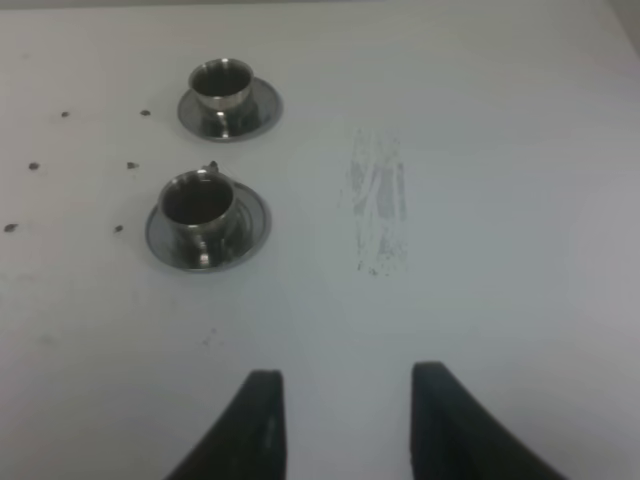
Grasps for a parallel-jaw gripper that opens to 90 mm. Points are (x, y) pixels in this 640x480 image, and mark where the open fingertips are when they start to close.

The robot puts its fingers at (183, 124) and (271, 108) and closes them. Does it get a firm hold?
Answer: Yes

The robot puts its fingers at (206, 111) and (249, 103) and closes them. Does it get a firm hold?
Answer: No

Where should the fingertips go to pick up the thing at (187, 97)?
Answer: [[181, 116], [273, 98]]

